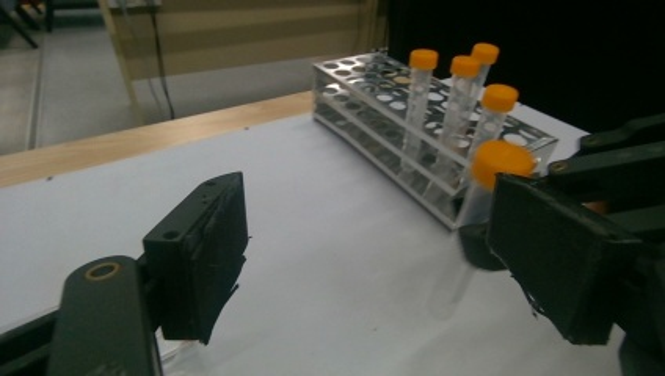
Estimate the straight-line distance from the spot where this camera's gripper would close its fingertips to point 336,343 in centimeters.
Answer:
14.0

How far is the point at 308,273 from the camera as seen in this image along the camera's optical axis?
10.00 inches

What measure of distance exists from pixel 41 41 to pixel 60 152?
3.276 metres

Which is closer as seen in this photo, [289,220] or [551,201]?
[551,201]

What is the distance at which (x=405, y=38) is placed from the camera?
141.1 cm

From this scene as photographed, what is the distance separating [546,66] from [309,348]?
1085mm

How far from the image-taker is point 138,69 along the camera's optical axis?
1340 mm

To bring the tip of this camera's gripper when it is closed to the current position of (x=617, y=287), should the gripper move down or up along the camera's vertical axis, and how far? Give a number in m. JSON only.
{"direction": "down", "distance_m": 0.017}

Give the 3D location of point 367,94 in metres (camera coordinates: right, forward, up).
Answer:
(0.035, 0.339, 0.093)

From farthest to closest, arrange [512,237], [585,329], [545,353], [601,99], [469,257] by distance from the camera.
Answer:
[601,99] → [545,353] → [469,257] → [512,237] → [585,329]

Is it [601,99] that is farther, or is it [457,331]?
[601,99]

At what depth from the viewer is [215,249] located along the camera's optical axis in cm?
7.8

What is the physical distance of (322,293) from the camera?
0.792 feet

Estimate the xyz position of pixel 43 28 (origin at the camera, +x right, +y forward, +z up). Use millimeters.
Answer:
(-2522, 2949, 1391)

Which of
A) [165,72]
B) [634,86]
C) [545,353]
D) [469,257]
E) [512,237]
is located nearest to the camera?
[512,237]

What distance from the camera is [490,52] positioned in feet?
0.963

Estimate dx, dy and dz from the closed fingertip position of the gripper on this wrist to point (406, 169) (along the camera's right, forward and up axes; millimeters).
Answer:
(61, 215, 20)

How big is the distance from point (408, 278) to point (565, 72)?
0.974 m

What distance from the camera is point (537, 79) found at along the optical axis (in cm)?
100.3

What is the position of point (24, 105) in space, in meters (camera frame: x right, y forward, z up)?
(-1.687, 1.850, 0.453)

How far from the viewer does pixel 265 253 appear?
0.267 metres

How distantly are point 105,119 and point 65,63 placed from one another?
102.9 centimetres

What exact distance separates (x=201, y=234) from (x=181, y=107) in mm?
2107

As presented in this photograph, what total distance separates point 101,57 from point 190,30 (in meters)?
1.686

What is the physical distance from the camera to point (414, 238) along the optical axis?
0.946 ft

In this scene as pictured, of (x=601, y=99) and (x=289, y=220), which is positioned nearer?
(x=289, y=220)

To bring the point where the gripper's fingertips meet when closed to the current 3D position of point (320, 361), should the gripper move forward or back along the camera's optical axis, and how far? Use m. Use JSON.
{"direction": "forward", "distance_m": 0.093}
